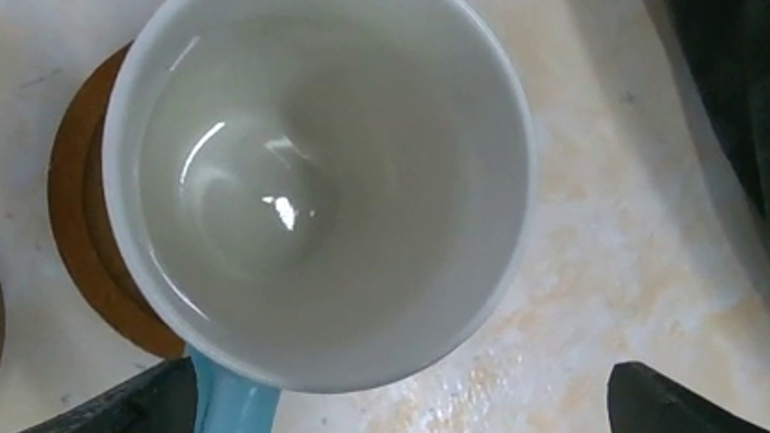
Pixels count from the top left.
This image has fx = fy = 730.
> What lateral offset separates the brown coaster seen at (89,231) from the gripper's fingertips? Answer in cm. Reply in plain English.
That's 9.3 cm left.
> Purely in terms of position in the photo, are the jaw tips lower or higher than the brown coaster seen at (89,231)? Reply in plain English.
In the photo, the jaw tips appear lower than the brown coaster seen at (89,231).
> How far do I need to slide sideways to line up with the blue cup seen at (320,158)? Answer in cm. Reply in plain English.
2.9 cm left, more or less.
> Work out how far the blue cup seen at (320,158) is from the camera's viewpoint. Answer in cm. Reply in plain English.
Estimated at 23.7 cm.
